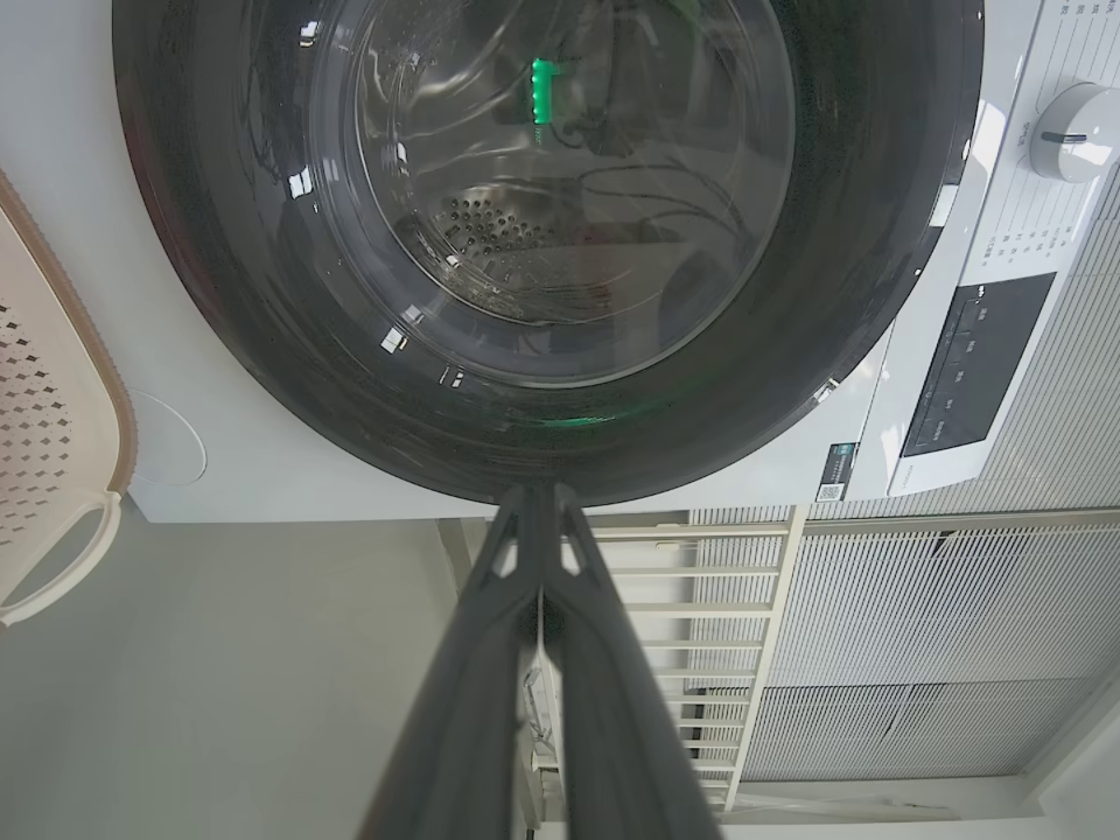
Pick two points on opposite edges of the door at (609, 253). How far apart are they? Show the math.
Actual size ≈ 43.7 cm
Edges: (166, 253), (929, 253)
Apparent size = 929 - 166 = 763 px
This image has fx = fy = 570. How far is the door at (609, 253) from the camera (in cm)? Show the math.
Distance = focal length · actual size / apparent size = 570 · 43.7 / 763 = 32.6 cm
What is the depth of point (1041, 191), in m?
0.341
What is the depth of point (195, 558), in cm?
62.6
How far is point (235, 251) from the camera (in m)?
0.332
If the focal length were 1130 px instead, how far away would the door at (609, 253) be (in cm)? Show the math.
Distance = focal length · actual size / apparent size = 1130 · 43.7 / 763 = 64.7 cm
